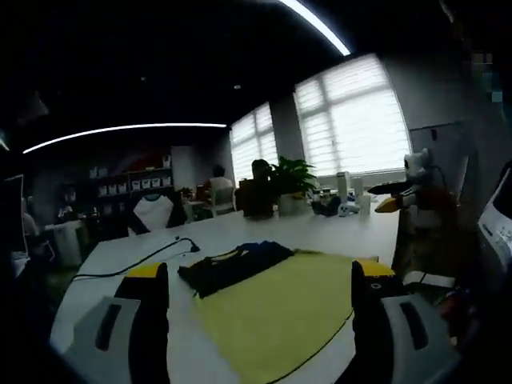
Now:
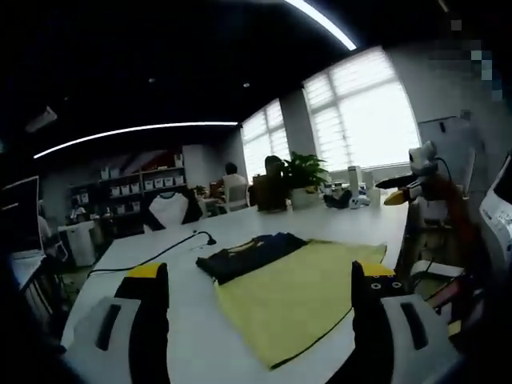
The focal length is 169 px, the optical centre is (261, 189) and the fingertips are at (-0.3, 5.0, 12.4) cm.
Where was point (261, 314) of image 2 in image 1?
[245, 333]
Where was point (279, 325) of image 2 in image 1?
[264, 345]
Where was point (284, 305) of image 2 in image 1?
[269, 323]
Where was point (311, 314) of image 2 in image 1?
[298, 334]
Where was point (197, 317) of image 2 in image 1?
[177, 332]
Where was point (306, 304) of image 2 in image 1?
[293, 322]
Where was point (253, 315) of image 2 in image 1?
[236, 334]
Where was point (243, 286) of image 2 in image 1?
[227, 300]
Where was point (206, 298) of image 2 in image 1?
[187, 313]
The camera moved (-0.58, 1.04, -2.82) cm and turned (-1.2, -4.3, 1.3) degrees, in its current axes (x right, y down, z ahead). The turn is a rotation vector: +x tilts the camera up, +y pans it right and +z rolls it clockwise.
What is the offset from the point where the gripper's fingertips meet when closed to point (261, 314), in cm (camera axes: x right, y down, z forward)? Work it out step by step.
Same point in image 1: (245, 333)
Lens distortion: too large to triangulate
Depth by eye ≈ 22.2 cm
Right of the camera ≈ -0.1 cm
Down from the camera ≈ 20.7 cm
From the fingertips = (right, down, depth) − fingertips = (-0.1, 20.7, 22.2) − (-0.3, 5.0, 12.4) = (0.2, 15.7, 9.8) cm
Would closing now pinch that exact spot? no
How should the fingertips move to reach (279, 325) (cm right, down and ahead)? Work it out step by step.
Same point in image 1: (264, 345)
Lens distortion: too large to triangulate
Depth by eye ≈ 19.1 cm
Right of the camera ≈ 2.7 cm
Down from the camera ≈ 20.3 cm
From the fingertips = (right, down, depth) − fingertips = (2.7, 20.3, 19.1) − (-0.3, 5.0, 12.4) = (3.0, 15.3, 6.7) cm
Would closing now pinch that exact spot? no
